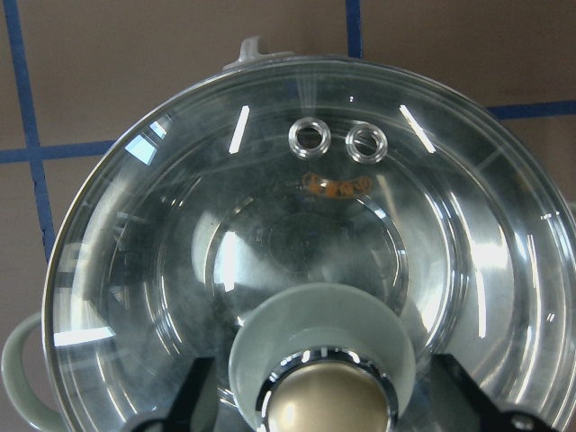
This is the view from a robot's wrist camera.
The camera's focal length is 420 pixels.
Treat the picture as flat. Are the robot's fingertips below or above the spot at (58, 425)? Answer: above
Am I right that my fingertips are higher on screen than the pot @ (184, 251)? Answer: no
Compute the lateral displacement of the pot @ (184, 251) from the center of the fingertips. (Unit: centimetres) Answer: left: 7.2 centimetres
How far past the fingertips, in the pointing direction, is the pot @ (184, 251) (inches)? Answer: 3.1 inches
